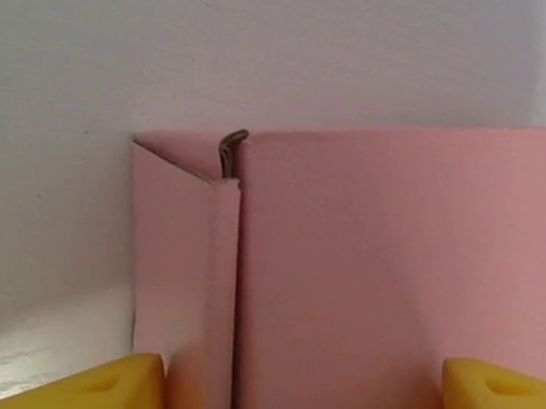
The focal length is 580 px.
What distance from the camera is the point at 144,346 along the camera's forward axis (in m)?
0.11

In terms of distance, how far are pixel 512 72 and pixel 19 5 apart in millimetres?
147

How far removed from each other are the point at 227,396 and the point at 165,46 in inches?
2.43

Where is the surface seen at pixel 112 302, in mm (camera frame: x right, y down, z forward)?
(-30, 18, 112)

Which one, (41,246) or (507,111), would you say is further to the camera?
(507,111)

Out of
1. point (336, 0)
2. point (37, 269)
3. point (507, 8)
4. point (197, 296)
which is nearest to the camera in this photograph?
point (197, 296)

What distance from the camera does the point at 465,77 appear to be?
6.47 inches

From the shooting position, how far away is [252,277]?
0.08 metres

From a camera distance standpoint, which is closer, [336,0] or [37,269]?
[37,269]

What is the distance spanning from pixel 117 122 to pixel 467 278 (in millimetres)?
66

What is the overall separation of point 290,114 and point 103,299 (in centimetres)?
5.4

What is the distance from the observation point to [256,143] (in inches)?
3.05

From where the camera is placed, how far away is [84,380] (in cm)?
8.3

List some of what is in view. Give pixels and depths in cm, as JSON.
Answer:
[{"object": "narrow side panel", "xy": [181, 259], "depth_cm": 8.6}]

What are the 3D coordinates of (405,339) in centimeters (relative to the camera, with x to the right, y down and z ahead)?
(2.0, 2.1, 8.9)

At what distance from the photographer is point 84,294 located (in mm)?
108

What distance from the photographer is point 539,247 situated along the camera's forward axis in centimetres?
10.6

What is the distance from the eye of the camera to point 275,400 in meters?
0.08
